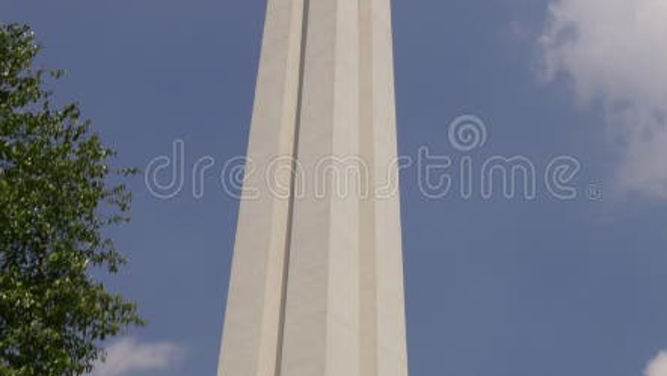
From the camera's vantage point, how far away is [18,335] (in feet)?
57.7

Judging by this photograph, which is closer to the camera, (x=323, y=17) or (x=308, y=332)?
(x=308, y=332)

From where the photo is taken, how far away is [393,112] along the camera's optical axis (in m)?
20.0

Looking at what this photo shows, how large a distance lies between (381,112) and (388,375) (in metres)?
5.80

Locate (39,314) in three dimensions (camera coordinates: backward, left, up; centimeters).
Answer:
(-1825, 581, -250)

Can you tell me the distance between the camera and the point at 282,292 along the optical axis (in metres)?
17.7

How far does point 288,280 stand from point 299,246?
66 centimetres

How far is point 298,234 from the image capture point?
17.4 m

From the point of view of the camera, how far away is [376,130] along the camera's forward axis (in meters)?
19.2

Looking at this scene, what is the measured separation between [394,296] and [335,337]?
2160 mm

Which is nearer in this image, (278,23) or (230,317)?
(230,317)

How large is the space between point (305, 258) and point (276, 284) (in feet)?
3.41

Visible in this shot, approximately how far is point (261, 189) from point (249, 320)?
9.29 ft

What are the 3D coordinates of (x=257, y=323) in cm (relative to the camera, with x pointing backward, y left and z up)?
(-1706, 142, -254)

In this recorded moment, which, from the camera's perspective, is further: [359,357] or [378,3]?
[378,3]

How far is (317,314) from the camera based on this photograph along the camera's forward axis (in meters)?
16.2

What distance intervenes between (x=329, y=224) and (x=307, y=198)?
101 centimetres

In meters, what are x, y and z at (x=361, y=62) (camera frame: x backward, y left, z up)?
(-20.48, -0.64, 2.86)

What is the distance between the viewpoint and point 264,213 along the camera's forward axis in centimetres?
1823

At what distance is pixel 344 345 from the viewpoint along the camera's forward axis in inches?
647

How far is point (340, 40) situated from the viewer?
767 inches
